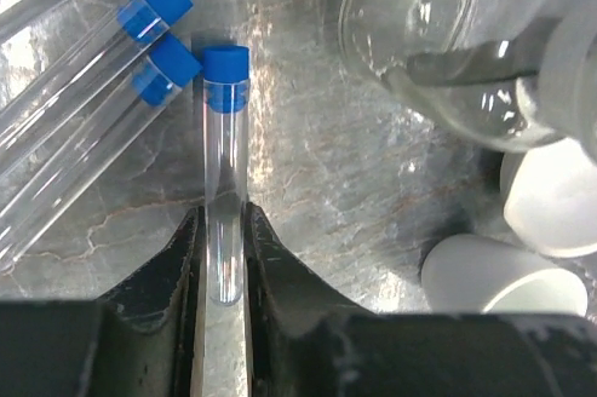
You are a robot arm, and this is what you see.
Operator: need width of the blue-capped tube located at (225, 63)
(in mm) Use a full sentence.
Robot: The real width of the blue-capped tube located at (225, 63) is roughly 13 mm.
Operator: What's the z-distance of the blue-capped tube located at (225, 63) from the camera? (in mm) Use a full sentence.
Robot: The depth of the blue-capped tube located at (225, 63) is 124 mm.
